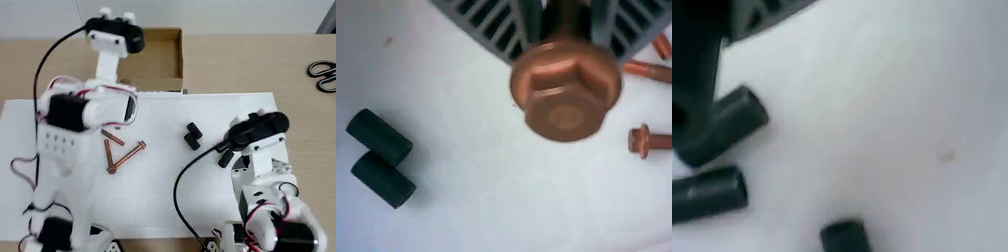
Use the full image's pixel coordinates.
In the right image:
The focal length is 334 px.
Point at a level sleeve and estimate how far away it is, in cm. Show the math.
Pixel: (697, 197)
Opposite edges: (691, 176), (702, 217)
Size in pixels = sqrt((702 - 691)^2 + (217 - 176)^2) = 42 px
Physical size: about 3.3 cm
Distance = focal length * physical size / size in pixels = 334 * 3.3 / 42 = 26.2 cm
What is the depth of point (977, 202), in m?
0.308
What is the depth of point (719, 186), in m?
0.255
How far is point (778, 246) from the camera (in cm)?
27.1
